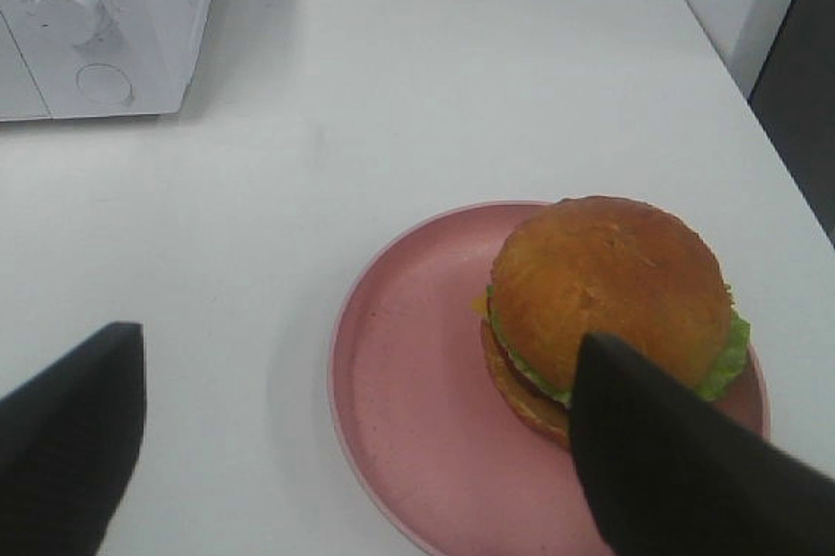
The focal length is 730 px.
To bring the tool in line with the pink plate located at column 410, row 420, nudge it right.
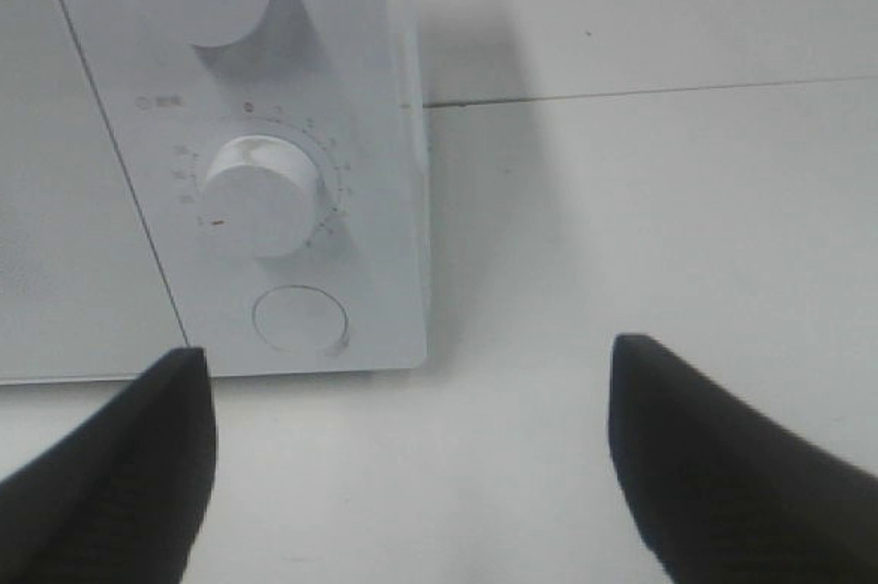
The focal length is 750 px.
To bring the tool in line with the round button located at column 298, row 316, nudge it left.
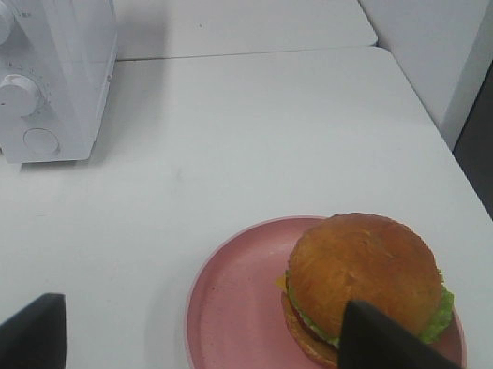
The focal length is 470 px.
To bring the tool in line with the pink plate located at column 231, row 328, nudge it right.
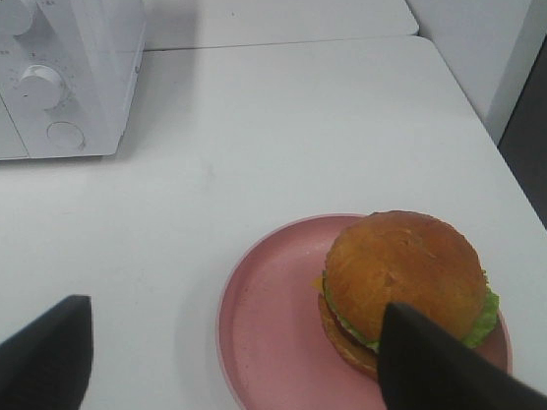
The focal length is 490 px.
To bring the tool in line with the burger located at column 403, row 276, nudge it right.
